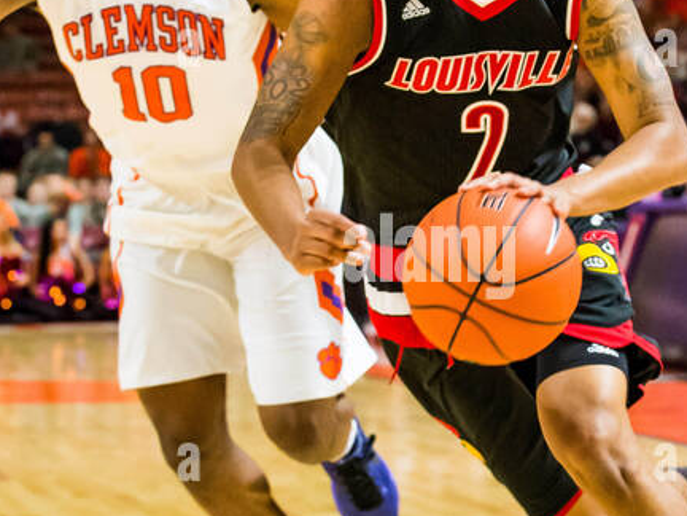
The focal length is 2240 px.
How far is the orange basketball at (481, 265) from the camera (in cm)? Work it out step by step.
Opposite edges: (401, 276), (582, 276)
Actual span ≈ 30.5 cm
Span in the image = 582 − 401 = 181 px
Distance = focal length × actual span / span in the image = 2240 × 30.5 / 181 = 377.5 cm
